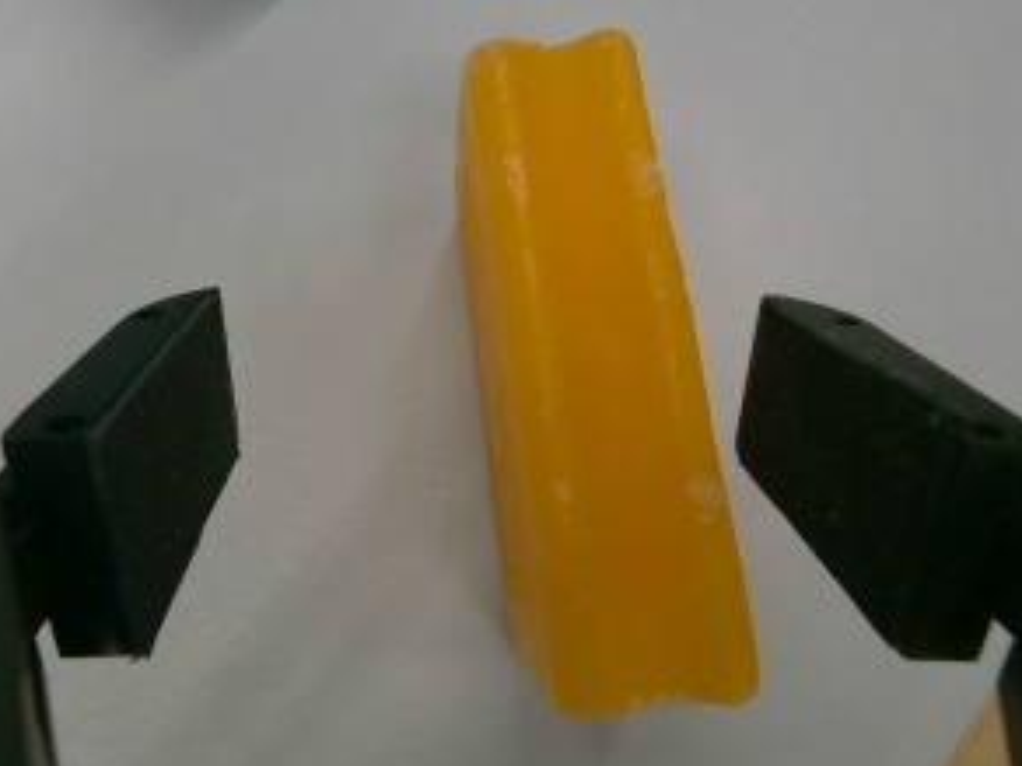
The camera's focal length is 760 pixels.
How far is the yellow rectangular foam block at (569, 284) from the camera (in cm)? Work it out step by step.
Physical size ≈ 10.5 cm
Edges: (527, 44), (643, 702)
Apparent size = √((643 − 527)² + (702 − 44)²) = 668 px
Distance = focal length × physical size ÷ apparent size = 760 × 10.5 ÷ 668 = 11.9 cm
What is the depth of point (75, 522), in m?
0.07
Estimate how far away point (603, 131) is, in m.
0.12
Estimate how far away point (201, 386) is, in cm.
9.8
